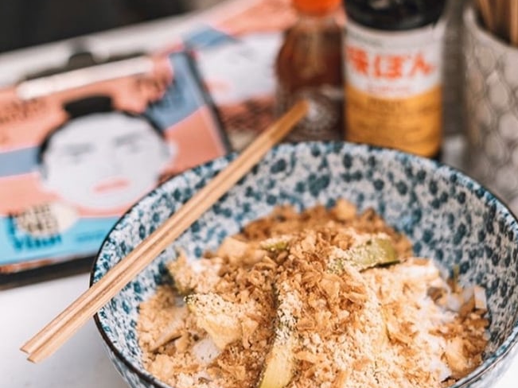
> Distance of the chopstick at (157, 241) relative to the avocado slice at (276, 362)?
10 cm
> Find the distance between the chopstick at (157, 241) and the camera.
66 cm
